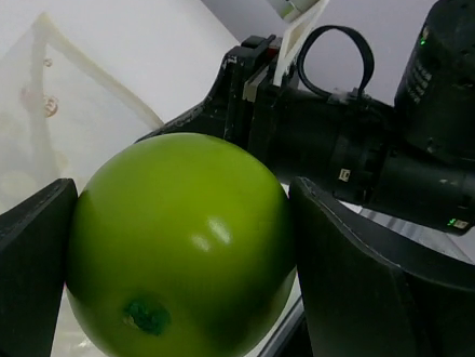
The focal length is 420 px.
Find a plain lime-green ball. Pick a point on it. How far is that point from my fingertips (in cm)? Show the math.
Where the fingertips would meet: at (180, 190), depth ≈ 14.9 cm
Plain lime-green ball: at (182, 249), depth ≈ 11.1 cm
Forward = object depth - fingertip depth = 11.1 - 14.9 = -3.8 cm
Right of the fingertips ≈ 0.0 cm
Down from the fingertips ≈ 1.1 cm
Distance = √(forward² + right² + down²) = √((-3.8)² + 0.0² + 1.1²) = 4.0 cm
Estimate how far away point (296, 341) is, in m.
0.451
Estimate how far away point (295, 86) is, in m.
0.253
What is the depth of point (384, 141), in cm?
21.6
